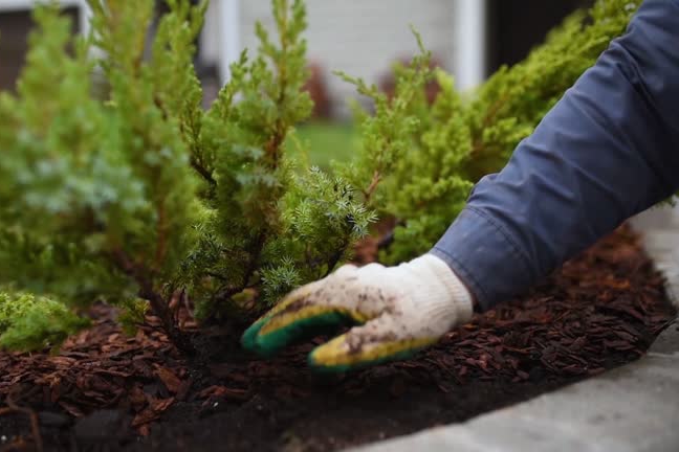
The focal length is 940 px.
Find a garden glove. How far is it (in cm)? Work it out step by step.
Location: (368, 307)
Opposite edges: (242, 338), (468, 294)
Size in the image = sqrt((468 - 242)^2 + (338 - 294)^2) = 230 px
Physical size ≈ 19.0 cm
Depth = focal length * physical size / size in the image = 940 * 19.0 / 230 = 77.7 cm
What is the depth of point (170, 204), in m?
0.750
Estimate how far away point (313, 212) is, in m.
0.821
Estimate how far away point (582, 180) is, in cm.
80.9
